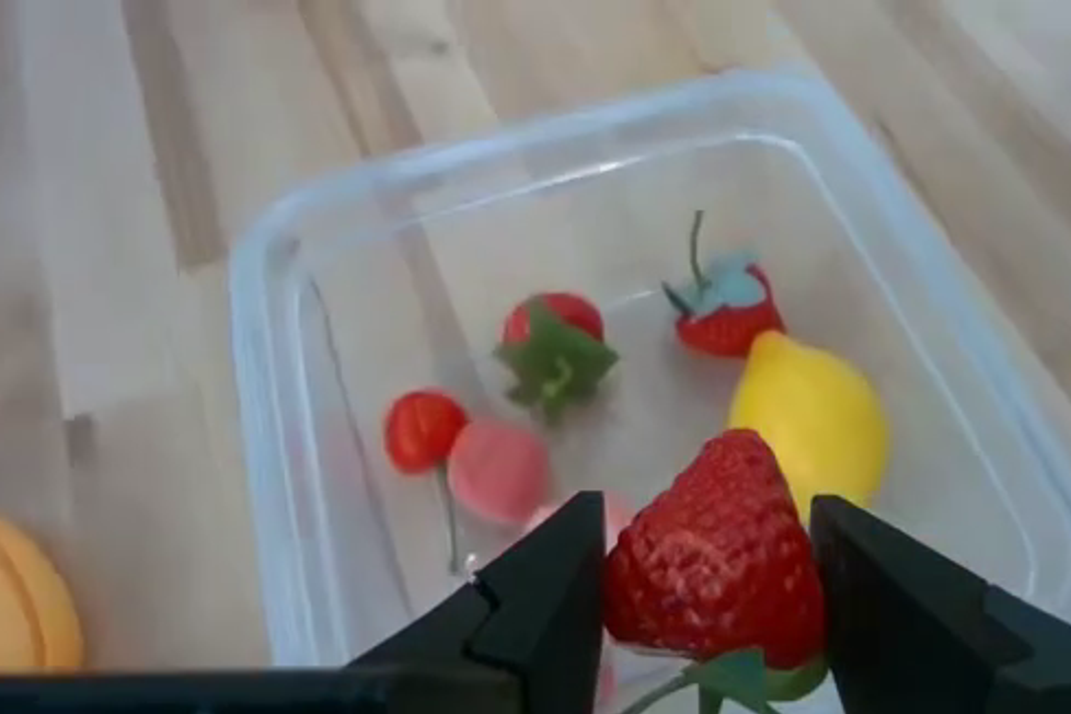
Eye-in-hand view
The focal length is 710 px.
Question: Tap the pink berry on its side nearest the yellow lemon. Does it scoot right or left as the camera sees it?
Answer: left

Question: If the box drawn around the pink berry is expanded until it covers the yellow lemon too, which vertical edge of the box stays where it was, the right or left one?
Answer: left

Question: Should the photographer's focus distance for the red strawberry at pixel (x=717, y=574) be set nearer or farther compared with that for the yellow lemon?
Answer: nearer

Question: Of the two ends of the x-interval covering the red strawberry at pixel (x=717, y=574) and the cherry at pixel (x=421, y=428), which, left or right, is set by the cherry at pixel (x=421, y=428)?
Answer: left

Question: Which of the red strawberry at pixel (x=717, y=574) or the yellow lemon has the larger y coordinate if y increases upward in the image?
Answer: the yellow lemon

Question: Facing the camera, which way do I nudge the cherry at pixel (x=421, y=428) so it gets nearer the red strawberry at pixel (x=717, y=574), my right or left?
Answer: left

